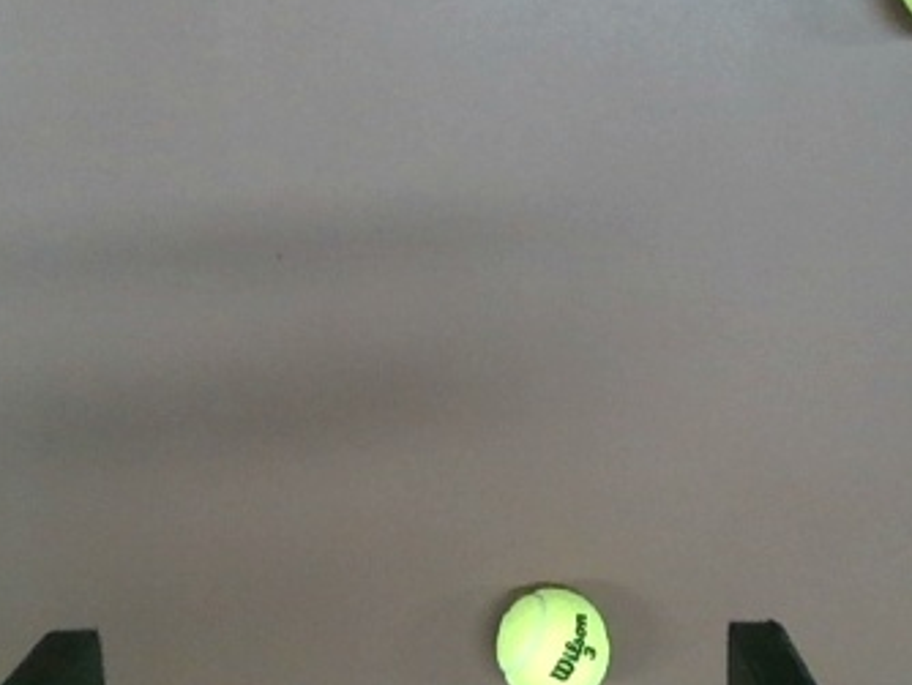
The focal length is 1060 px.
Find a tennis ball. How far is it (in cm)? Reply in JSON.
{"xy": [552, 648], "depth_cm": 62.1}
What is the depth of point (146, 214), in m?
0.630
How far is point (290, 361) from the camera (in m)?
0.645
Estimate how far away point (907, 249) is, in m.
0.624
